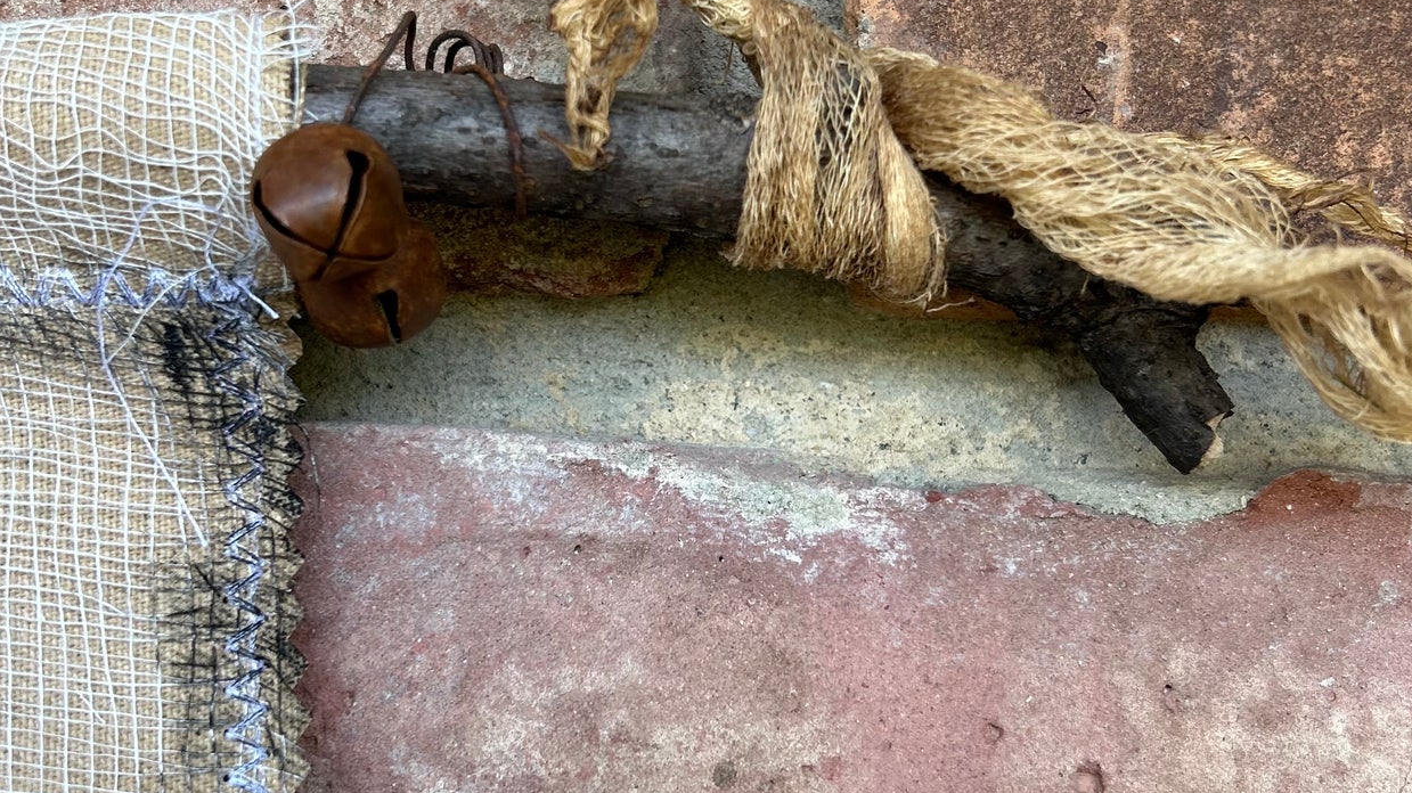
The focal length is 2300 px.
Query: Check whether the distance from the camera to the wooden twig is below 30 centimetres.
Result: Yes
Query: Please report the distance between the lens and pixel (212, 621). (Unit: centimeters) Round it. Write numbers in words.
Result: Nineteen centimetres
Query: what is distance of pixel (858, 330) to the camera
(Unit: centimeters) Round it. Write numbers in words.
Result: Twenty-two centimetres
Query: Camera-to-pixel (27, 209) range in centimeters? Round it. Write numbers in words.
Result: Nineteen centimetres
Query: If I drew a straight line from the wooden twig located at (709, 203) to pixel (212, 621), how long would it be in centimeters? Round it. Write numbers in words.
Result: Five centimetres
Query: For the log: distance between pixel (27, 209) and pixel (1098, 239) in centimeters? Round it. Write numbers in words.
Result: Nine centimetres
